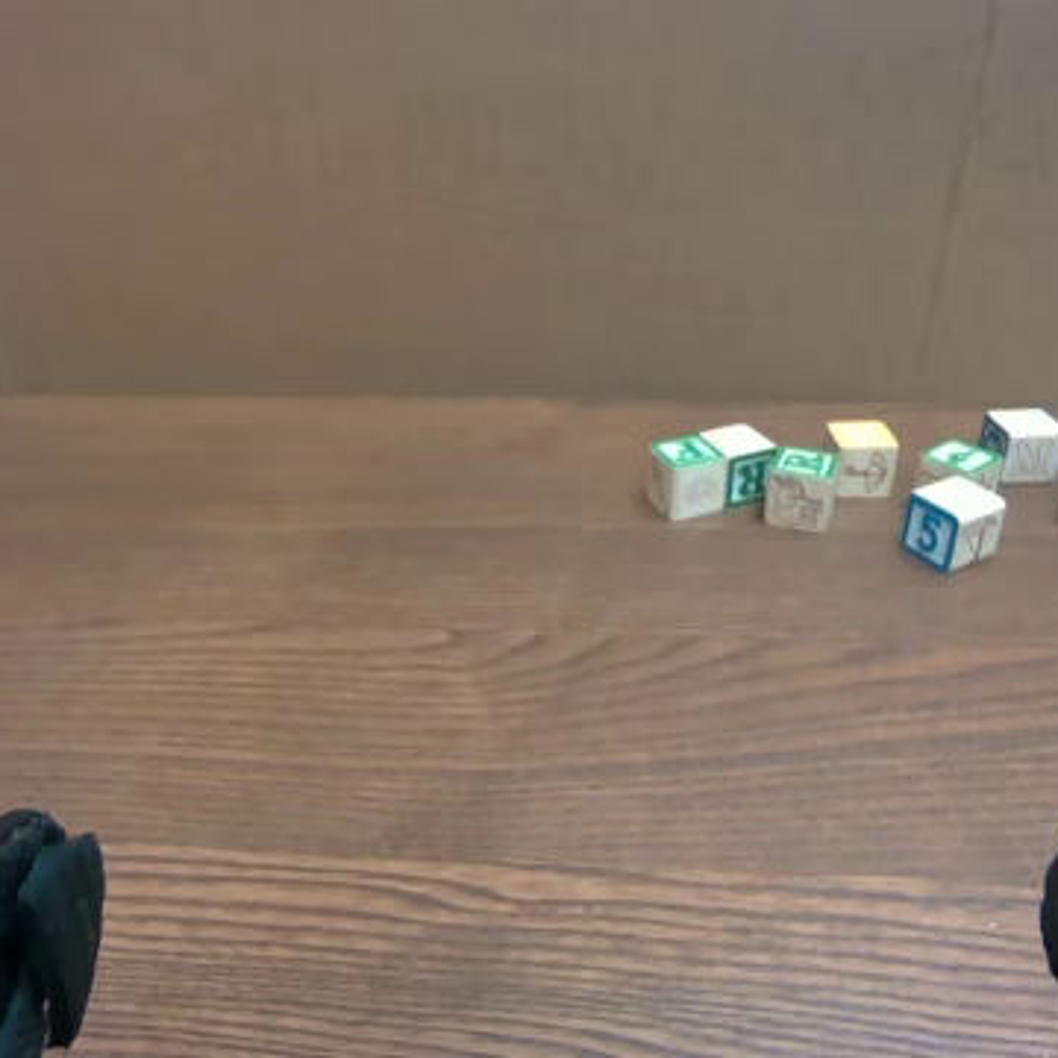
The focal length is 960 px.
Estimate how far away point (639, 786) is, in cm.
32.6
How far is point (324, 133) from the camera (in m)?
0.567
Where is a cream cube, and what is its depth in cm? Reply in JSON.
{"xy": [865, 439], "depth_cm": 48.5}
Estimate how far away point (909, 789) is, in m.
0.322
